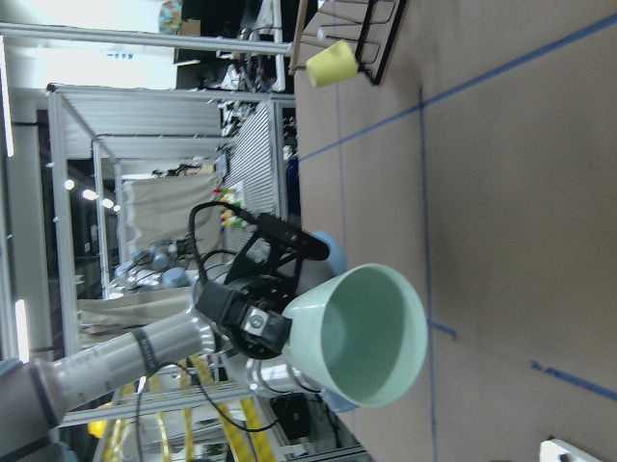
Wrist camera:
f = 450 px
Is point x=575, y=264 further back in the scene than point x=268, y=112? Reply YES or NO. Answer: NO
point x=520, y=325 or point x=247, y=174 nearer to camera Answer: point x=520, y=325
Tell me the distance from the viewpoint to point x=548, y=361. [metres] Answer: 0.561 meters
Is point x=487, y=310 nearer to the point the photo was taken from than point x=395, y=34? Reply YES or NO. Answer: YES
